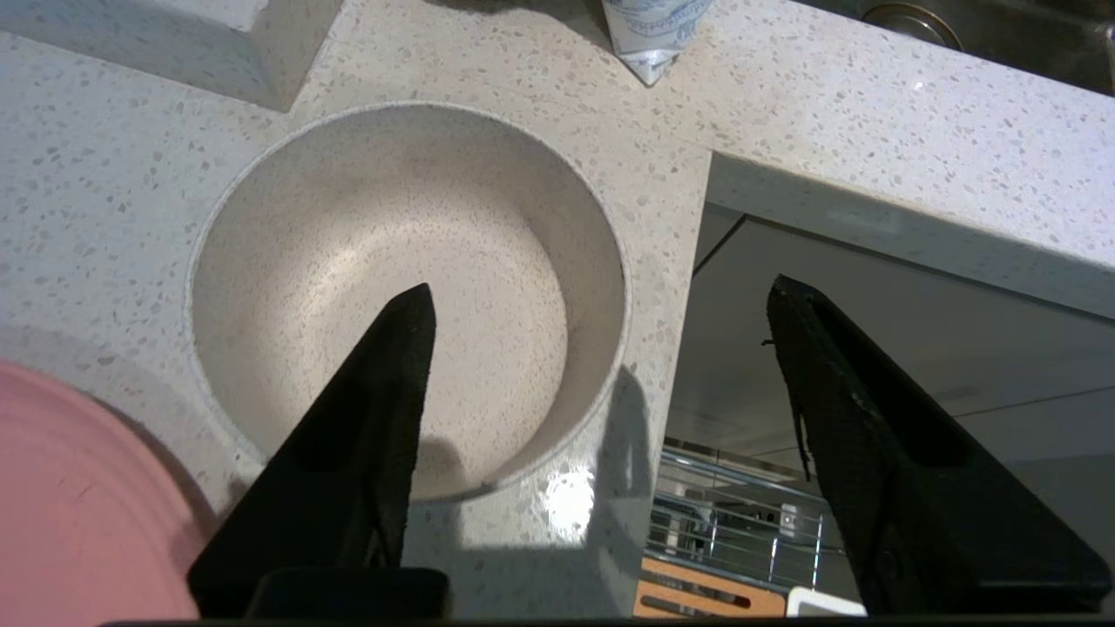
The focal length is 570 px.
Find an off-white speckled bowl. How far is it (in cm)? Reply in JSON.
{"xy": [412, 194], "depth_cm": 20.5}
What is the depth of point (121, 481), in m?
0.164
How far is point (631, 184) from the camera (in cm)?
22.8
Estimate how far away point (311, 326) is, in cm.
19.5
